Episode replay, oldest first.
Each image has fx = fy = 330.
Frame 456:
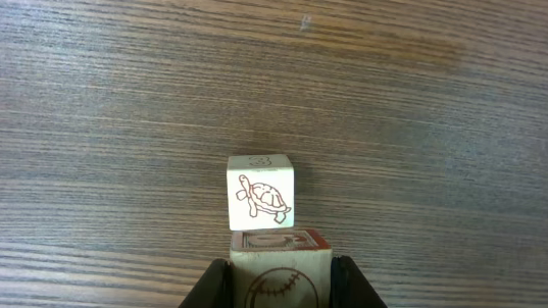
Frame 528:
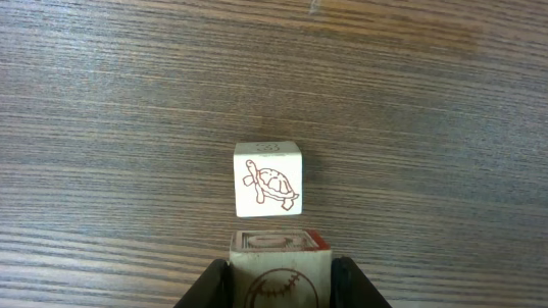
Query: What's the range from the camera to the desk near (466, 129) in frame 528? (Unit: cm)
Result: That's 17.8 centimetres.
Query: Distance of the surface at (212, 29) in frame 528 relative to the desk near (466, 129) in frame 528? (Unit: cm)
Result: My estimate is 14.4 centimetres.
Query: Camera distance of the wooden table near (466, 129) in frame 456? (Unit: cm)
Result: Estimated at 18.3 centimetres.
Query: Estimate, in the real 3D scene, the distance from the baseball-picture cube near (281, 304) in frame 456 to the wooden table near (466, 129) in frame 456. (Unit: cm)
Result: It's about 15.2 centimetres.
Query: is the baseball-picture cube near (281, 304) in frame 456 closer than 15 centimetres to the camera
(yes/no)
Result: yes
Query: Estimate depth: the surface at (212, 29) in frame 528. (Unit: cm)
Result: Around 16.1 centimetres.
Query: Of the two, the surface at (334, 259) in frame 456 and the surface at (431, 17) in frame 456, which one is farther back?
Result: The surface at (431, 17) in frame 456 lies farther out.
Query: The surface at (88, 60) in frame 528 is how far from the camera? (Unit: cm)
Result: 16.1 centimetres.
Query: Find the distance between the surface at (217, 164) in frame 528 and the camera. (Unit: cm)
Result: It's about 17.5 centimetres away.
